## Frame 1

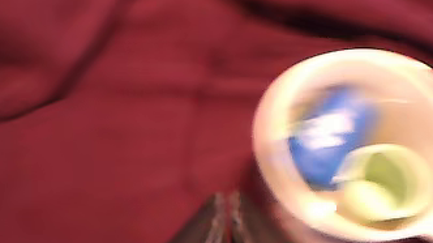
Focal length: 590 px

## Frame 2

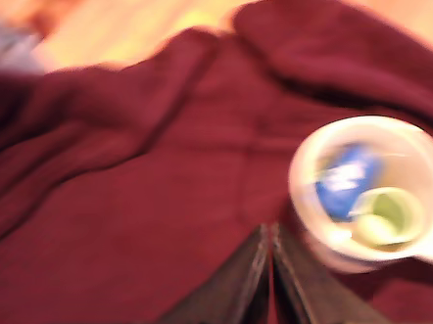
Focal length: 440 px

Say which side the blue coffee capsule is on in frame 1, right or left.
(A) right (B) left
(A)

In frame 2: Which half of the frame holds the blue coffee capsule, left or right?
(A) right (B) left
(A)

